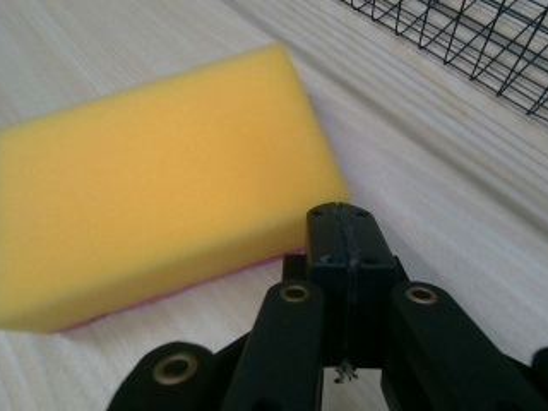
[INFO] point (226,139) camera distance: 0.118 m
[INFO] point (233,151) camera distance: 0.116 m
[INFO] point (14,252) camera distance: 0.114 m
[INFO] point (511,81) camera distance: 0.141 m
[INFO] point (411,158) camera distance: 0.137 m
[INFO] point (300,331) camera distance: 0.060 m
